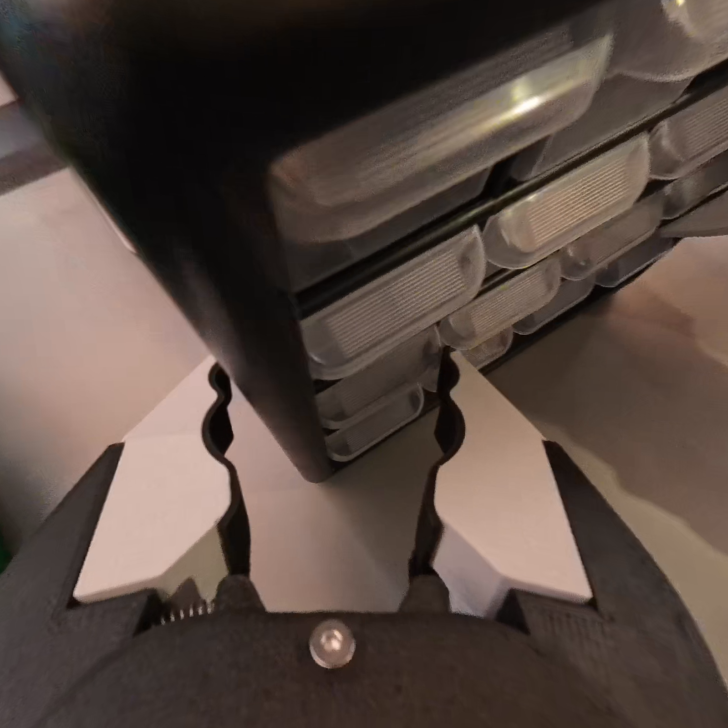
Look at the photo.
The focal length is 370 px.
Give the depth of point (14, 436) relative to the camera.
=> I'd estimate 21.2 centimeters.
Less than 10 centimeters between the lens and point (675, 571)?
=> Nope
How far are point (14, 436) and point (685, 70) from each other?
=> Approximately 32.8 centimeters.
